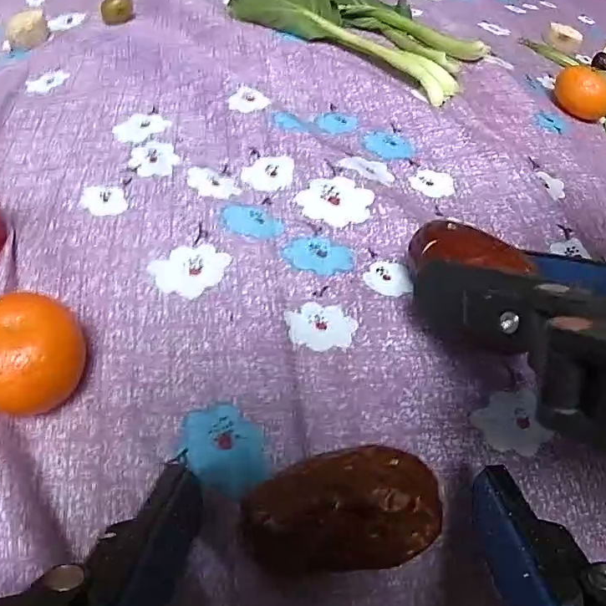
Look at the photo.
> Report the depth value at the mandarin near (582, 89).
24.8 cm
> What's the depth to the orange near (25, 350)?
11.4 cm
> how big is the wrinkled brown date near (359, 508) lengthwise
4.3 cm
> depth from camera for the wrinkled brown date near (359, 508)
10.2 cm
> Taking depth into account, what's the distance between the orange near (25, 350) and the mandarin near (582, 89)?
29.8 cm
